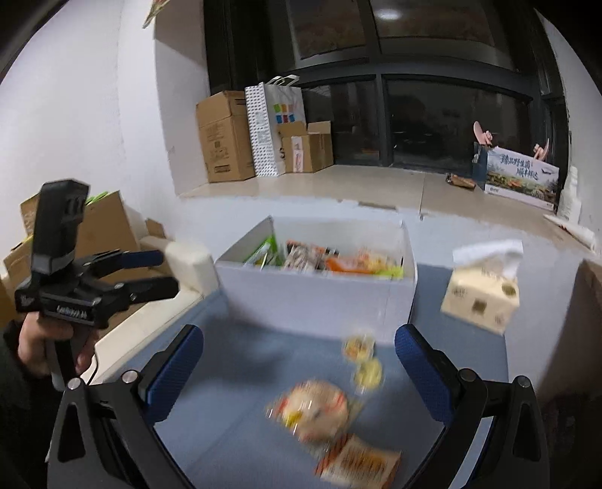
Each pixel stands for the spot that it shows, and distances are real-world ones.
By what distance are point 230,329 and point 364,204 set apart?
0.376 meters

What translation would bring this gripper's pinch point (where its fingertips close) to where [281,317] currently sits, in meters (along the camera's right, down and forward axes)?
(-0.023, 0.051, 0.217)

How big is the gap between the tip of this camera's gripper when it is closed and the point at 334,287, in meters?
0.159

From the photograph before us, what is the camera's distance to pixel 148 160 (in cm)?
87.1

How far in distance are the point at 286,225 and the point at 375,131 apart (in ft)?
2.319

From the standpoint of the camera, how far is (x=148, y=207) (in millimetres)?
1090

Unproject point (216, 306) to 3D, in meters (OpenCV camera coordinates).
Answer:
(-0.157, 0.090, 0.431)

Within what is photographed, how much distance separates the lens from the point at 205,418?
231 mm

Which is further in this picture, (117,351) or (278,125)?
(278,125)

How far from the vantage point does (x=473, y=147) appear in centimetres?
64.6

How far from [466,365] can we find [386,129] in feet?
2.995

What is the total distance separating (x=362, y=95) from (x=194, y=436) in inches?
46.55

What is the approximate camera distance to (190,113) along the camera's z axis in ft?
2.602

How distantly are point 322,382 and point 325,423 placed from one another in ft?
0.189

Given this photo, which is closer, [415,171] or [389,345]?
[389,345]

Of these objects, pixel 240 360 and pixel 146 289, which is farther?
pixel 240 360

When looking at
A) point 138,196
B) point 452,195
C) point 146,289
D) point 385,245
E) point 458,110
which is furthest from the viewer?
point 138,196

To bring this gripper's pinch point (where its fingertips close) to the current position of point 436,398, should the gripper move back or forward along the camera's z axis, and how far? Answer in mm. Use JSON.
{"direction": "back", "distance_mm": 66}

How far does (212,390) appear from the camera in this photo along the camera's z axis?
0.888 ft

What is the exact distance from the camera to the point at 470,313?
0.963 ft

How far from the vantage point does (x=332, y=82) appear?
31.95 inches

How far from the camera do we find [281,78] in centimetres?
73.7

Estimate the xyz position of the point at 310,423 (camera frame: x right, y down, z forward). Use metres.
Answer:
(0.015, 0.179, 0.208)

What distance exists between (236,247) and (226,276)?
2.90 inches

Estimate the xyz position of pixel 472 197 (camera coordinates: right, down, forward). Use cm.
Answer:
(48.4, -17.3, 48.6)

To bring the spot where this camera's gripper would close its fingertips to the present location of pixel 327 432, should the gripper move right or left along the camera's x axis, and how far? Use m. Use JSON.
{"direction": "right", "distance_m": 0.032}

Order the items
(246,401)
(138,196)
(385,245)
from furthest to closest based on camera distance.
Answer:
(138,196), (385,245), (246,401)
